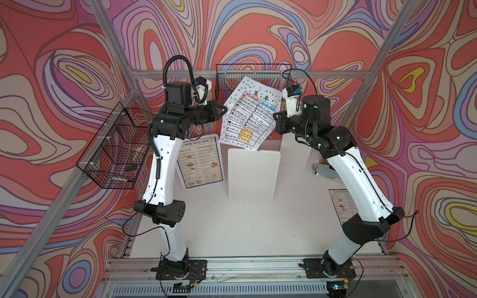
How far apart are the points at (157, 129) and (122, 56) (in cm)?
61.0
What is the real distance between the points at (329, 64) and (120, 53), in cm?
98.2
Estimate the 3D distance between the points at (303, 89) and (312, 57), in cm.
16.3
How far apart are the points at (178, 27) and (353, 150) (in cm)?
83.3
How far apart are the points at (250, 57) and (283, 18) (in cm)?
20.3
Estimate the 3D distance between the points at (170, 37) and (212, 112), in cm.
50.2
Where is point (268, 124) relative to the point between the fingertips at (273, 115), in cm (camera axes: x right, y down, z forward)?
-1.8, 3.2, 0.3
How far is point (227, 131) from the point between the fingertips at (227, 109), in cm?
8.7
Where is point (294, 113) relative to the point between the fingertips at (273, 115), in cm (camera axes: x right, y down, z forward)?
5.1, 1.6, -8.9
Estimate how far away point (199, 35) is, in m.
0.807
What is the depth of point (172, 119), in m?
0.471
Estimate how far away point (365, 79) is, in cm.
92.7
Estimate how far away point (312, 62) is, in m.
0.897
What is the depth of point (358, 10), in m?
0.736
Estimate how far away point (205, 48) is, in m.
0.845
